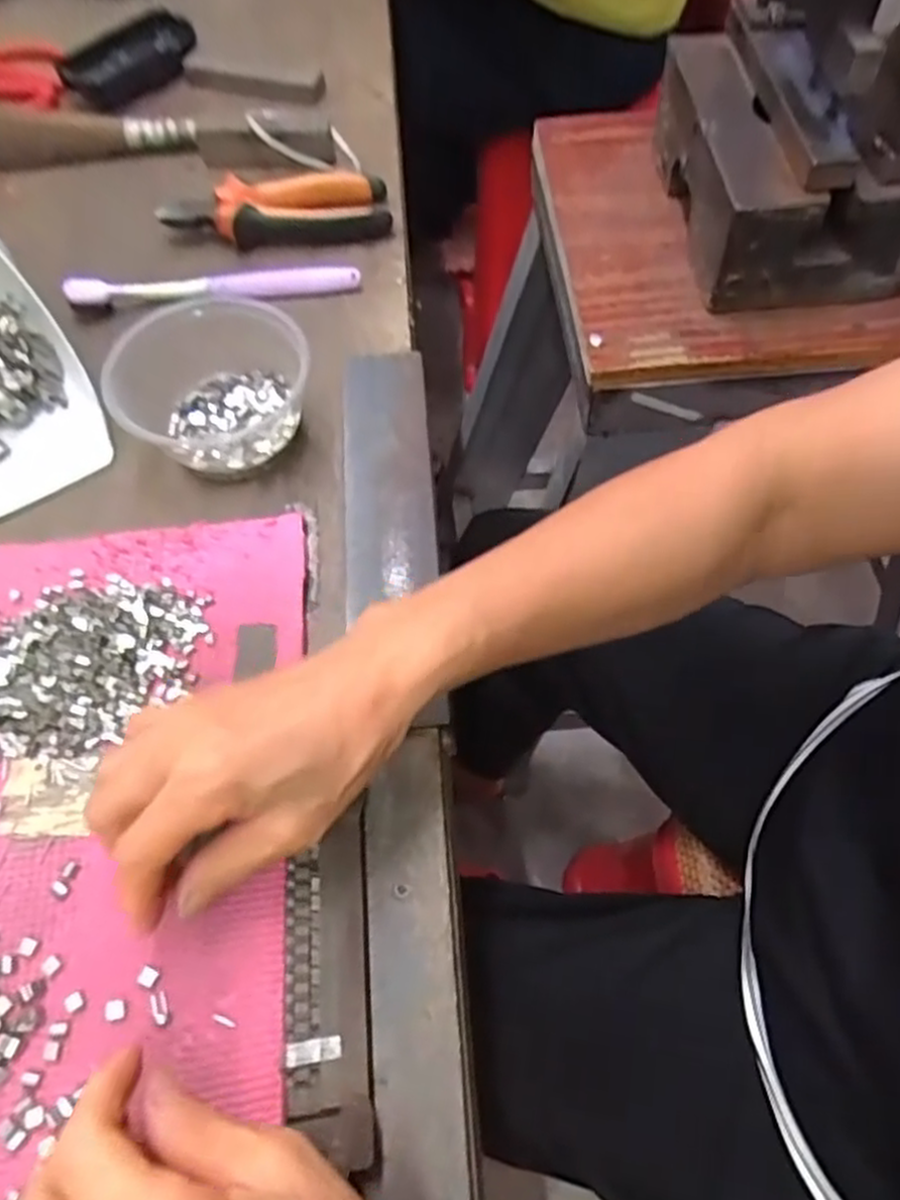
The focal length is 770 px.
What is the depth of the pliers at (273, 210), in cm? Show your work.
Edges: (156, 219), (389, 204)
Actual span across the view ≈ 16.2 cm
Span in pixels = √((389 − 156)² + (219 − 204)²) = 233 px
Depth = focal length × actual span / span in pixels = 770 × 16.2 / 233 = 53.5 cm
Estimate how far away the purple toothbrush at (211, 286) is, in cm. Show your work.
Edges: (64, 295), (362, 278)
Actual span across the view ≈ 19.4 cm
Span in pixels = √((362 − 64)² + (295 − 278)²) = 298 px
Depth = focal length × actual span / span in pixels = 770 × 19.4 / 298 = 50.1 cm
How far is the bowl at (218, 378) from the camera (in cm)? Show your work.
Edges: (101, 388), (306, 388)
Actual span across the view ≈ 11.5 cm
Span in pixels = 306 − 101 = 205 px
Depth = focal length × actual span / span in pixels = 770 × 11.5 / 205 = 43.2 cm
